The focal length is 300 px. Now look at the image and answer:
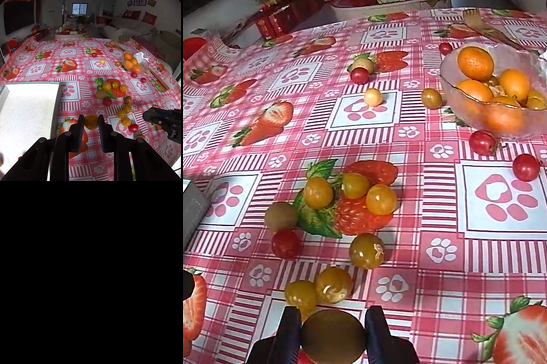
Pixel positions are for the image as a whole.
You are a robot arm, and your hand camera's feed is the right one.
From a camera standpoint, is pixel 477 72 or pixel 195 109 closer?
pixel 477 72

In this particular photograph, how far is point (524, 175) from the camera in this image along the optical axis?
0.196 metres

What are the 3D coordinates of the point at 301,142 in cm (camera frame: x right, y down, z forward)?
(-6.3, -4.2, 29.6)

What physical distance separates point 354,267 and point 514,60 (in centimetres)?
26.1

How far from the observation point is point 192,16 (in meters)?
2.053

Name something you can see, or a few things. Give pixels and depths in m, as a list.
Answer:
- brown kiwi (333, 338): 0.099 m

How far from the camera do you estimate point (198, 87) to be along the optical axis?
0.528m

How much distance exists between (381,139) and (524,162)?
128mm

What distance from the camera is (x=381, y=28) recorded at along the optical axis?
1.621 ft

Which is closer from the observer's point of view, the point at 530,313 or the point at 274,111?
the point at 530,313

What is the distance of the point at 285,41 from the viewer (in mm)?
586

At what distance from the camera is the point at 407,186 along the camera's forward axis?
223mm

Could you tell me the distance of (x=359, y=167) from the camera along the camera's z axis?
9.80 inches

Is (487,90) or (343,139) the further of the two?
(343,139)

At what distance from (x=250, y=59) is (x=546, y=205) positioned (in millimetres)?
607

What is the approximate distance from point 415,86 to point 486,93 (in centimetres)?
10.7

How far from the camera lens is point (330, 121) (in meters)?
0.310

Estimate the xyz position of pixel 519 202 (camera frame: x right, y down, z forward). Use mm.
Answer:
(112, 9, 192)
